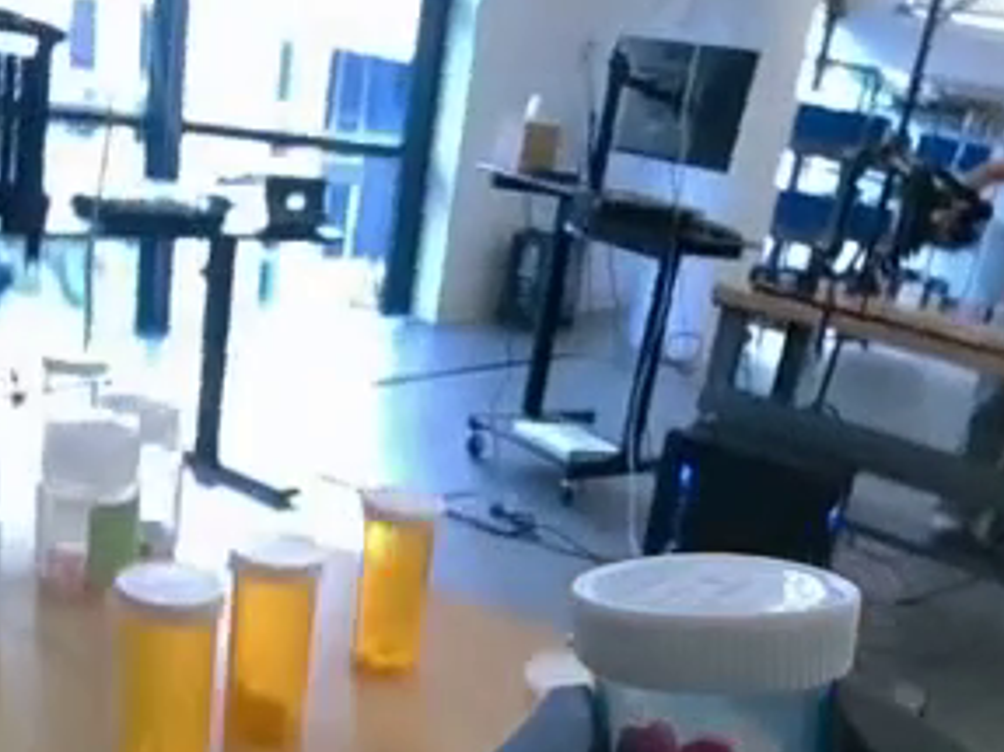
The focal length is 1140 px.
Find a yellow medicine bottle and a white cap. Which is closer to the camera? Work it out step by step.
Yellow medicine bottle: at (274, 568), depth ≈ 30.9 cm
White cap: at (701, 620), depth ≈ 9.5 cm
Depths: 9.5 < 30.9
Closer to the camera: white cap
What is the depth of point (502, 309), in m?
5.50
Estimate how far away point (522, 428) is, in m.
3.86
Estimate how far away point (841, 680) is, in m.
0.10
